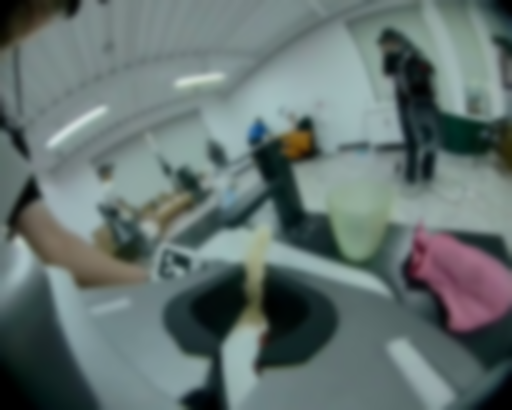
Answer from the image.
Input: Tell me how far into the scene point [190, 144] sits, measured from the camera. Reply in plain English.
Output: I'd say 3.63 m.
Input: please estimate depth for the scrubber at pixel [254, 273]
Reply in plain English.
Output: Looks like 0.09 m.
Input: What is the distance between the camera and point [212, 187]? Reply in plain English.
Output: Approximately 0.42 m.
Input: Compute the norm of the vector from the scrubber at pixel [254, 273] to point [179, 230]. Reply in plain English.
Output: Approximately 2.95 m.
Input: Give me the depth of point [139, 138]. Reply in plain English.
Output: Somewhere near 2.78 m.
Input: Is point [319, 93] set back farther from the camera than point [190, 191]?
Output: no
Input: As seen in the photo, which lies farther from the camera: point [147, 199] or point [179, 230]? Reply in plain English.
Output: Point [147, 199] sits farther back.
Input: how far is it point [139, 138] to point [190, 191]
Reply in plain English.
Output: It's about 2.12 m.
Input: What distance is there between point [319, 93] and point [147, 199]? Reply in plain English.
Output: It comes to 4.88 m.
